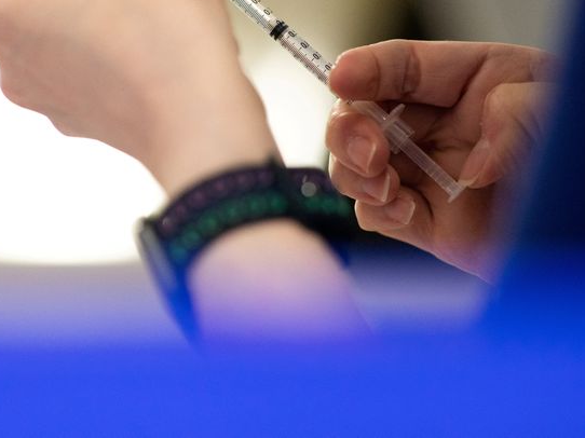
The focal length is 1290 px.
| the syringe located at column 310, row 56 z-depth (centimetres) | 52 |
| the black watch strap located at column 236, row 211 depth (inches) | 14 |
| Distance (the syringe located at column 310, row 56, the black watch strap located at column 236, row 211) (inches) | 7 |
